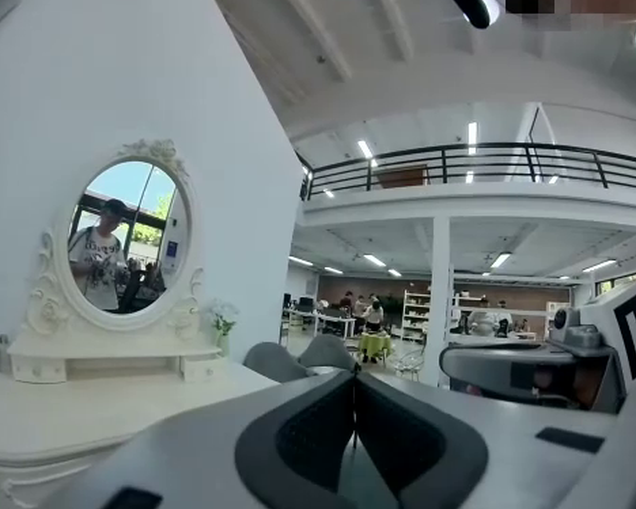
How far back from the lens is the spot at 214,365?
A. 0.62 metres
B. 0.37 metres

A

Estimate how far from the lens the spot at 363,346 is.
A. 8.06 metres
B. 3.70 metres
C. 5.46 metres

B

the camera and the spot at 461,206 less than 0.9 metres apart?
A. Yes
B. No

B

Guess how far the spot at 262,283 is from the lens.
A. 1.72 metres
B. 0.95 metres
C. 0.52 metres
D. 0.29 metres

B

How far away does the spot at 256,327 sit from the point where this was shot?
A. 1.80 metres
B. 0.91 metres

B

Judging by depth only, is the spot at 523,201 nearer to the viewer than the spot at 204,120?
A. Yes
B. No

B

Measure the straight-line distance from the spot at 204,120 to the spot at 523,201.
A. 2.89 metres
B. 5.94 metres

A

